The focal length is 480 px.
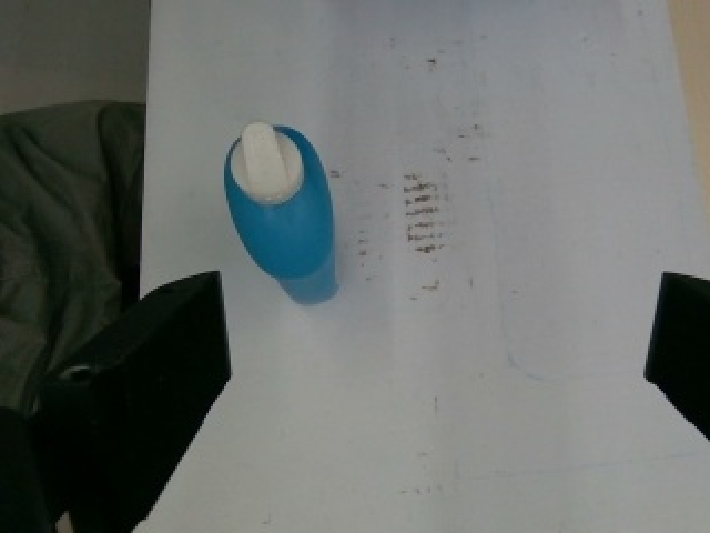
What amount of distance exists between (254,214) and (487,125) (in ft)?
0.91

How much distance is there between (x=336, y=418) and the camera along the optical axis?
0.39 metres

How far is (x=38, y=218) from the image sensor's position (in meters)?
0.54

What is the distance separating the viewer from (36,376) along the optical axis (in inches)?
19.56

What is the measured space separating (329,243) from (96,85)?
113.3 cm

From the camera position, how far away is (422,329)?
0.40 meters

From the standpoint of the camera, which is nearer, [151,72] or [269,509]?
[269,509]

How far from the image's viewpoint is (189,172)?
0.43 metres

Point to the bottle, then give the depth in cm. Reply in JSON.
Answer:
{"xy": [285, 218], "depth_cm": 24.7}

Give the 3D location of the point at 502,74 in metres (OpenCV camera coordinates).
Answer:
(0.140, -0.182, 0.445)

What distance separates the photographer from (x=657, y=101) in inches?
17.36

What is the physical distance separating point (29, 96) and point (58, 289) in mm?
857

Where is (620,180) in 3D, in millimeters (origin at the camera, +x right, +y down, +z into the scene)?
(245, -79, 426)

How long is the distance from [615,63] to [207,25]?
389 millimetres

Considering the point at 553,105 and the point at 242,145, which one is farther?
the point at 553,105

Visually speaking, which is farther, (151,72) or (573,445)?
(151,72)

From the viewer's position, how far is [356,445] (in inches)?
15.27

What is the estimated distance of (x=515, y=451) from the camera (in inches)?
15.13
